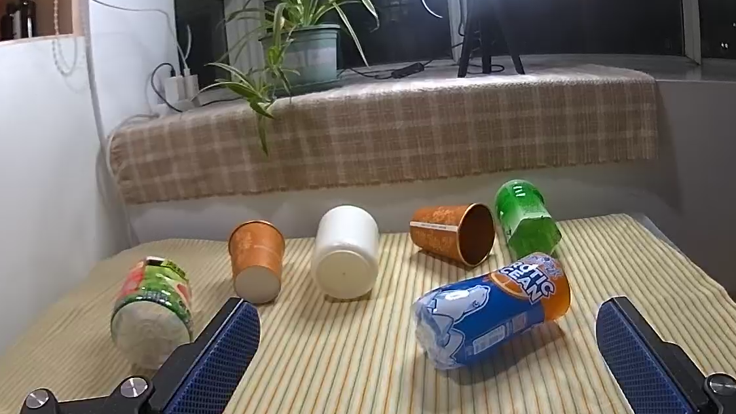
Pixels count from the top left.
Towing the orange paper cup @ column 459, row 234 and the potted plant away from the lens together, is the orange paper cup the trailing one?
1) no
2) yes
2
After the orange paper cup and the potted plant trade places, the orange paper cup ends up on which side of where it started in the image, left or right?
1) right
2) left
2
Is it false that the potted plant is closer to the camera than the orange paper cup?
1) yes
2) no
1
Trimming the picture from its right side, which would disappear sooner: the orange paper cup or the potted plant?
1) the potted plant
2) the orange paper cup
2
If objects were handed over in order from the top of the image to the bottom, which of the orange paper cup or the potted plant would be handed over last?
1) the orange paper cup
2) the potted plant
1
